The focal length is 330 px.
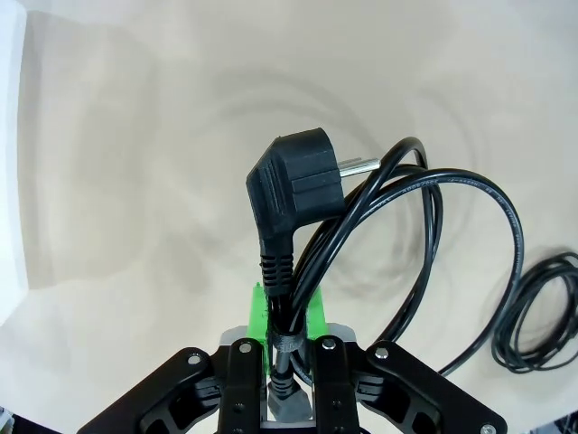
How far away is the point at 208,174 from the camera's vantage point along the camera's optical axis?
0.233 meters

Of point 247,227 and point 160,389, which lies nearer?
point 160,389

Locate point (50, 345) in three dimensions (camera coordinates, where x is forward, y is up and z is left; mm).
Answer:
(275, -135, 262)

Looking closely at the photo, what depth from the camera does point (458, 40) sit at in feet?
0.676

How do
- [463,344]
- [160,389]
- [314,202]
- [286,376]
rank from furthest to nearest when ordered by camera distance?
1. [463,344]
2. [286,376]
3. [314,202]
4. [160,389]

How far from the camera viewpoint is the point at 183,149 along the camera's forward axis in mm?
227

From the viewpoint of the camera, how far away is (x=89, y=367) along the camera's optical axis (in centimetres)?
28.2

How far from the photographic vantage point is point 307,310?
0.136 metres

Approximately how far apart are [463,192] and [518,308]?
5.46 inches

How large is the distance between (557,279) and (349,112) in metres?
0.290

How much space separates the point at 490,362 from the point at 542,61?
1.029 feet

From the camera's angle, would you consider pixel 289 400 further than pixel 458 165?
No

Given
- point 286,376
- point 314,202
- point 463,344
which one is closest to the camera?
point 314,202

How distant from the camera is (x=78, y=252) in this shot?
247mm

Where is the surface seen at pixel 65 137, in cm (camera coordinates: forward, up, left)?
(22.0, 7.0, 18.3)

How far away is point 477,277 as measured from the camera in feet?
0.857

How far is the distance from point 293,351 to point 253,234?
118mm

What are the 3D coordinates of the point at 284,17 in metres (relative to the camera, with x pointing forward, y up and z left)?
(0.203, 0.147, 0.002)

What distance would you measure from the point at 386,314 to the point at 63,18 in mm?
382

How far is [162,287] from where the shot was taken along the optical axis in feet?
0.842

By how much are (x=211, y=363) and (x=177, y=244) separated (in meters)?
0.157

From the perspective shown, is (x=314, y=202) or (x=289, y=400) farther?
(x=289, y=400)

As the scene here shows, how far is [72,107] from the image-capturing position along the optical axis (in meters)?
0.214
